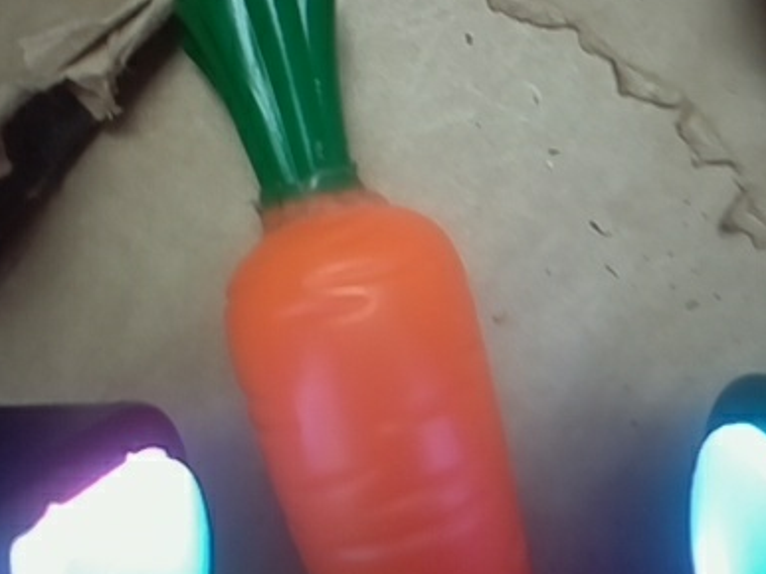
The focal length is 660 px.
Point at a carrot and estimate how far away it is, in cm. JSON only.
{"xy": [355, 345], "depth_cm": 6.8}
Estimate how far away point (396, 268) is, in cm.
7.0
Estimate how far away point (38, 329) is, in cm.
9.0
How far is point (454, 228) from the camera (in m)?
0.090
